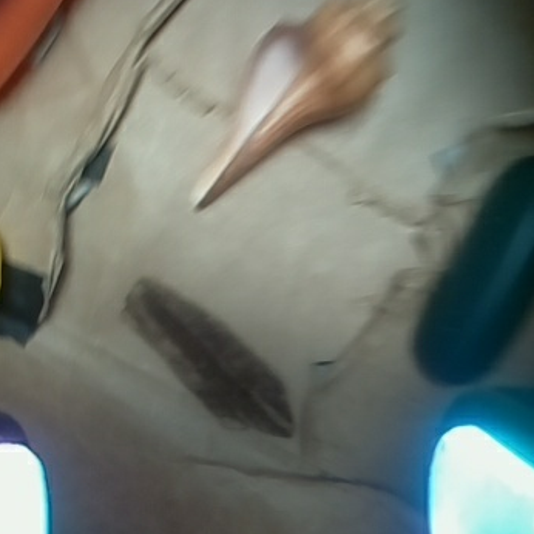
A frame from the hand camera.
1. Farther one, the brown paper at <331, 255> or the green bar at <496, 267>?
brown paper
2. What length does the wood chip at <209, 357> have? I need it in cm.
7.2
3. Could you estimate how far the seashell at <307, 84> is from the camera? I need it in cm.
14.0
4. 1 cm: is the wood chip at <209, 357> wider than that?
yes
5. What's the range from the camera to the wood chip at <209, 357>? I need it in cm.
16.6
